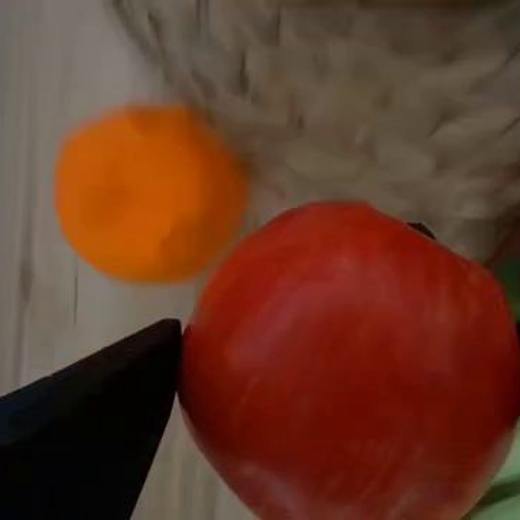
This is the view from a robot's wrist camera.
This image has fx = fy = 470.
The sideways correction needed to align the end effector with the red apple at pixel (351, 360) is 0.4 cm left.
In the gripper's own frame, the orange at pixel (148, 194)'s up/down displacement from the approach line is 2.3 cm up.
Aligning the TCP with the orange at pixel (148, 194) requires a shift to the left.
